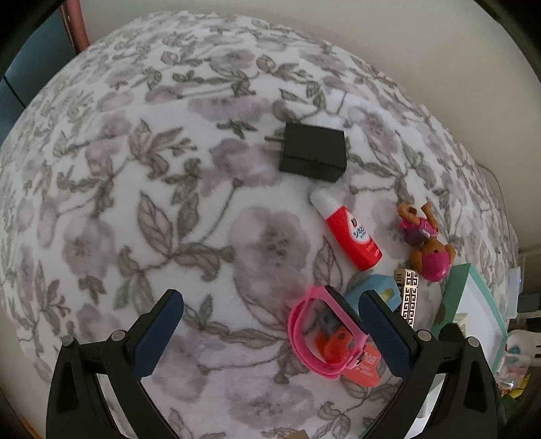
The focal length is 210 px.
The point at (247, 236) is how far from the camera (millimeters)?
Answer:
Around 155 millimeters.
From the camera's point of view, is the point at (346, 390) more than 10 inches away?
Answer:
No.
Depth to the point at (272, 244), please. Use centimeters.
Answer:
Around 15.6 centimeters.
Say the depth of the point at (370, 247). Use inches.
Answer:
Around 5.8 inches.
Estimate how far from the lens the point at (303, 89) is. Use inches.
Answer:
Around 7.9 inches.
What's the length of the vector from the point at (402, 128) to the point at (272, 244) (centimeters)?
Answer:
Around 23.9 centimeters.
